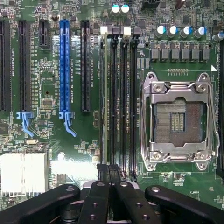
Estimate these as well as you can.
Straight-line distance, the point at [213, 111] to the CPU socket near [179, 122] in centimetres?
Answer:
3.6
How far away does the point at [31, 35] sit from the point where this was shot in centimetres?
Answer:
18.4
From the camera, how far is the point at [87, 25] in centimetres?
Answer:
18.0
If you measured straight from the ram near [103, 93] to the point at [87, 25] with a ruler, what would you get in centimetres?
Answer:
6.9
What's the camera's distance to the ram near [103, 93] in centimetres?
Answer:
19.1
The CPU socket near [179, 122] — depth in centimetres?
Answer:
19.6
What's the camera's distance to the point at [47, 173] in centimetres?
Answer:
18.8
Estimate depth: the point at [213, 111]. (in centimetres)
Answer:
19.6
